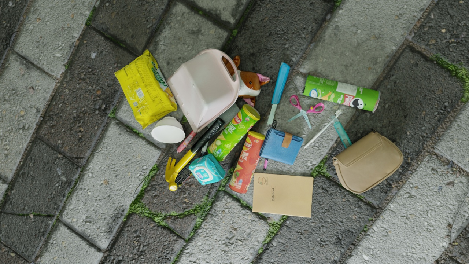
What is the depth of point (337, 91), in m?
1.052
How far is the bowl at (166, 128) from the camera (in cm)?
120.5
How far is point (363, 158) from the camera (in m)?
1.031
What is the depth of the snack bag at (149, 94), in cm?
119.9
